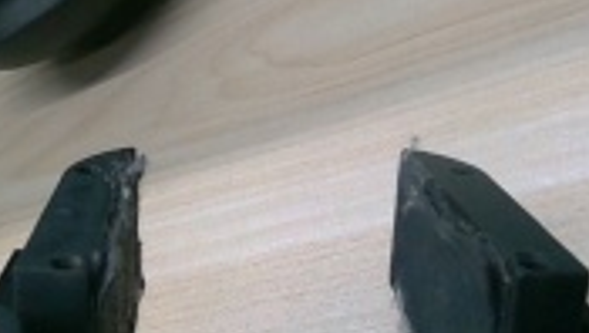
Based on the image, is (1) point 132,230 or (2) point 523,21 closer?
(1) point 132,230

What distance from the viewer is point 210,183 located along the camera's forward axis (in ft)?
0.570

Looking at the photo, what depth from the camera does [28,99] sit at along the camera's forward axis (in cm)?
25.1

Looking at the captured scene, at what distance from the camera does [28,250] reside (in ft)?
0.243

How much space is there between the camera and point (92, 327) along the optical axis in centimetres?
7.2

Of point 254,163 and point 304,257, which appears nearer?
point 304,257

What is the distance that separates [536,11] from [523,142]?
33 mm

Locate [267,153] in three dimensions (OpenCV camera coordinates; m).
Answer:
(-0.007, -0.003, 0.170)

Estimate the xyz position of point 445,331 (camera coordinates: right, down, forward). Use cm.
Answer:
(1.7, 1.9, 8.6)

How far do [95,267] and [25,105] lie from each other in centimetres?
19.5

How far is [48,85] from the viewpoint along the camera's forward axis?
0.248 metres

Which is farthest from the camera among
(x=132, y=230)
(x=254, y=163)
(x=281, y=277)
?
(x=254, y=163)

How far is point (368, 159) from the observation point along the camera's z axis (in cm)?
15.3

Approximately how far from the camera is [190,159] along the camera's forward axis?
183 millimetres

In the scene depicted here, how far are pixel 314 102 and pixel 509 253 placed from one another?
10.2cm

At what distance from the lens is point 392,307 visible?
0.427 feet

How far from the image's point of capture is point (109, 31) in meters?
0.247

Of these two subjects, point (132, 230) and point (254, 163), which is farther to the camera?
point (254, 163)

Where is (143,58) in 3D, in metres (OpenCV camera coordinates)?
(-0.048, -0.034, 0.225)

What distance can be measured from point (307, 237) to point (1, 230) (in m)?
0.108

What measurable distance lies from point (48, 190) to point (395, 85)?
10.8 centimetres

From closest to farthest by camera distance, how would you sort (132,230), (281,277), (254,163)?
(132,230)
(281,277)
(254,163)

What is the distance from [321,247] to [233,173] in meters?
0.035
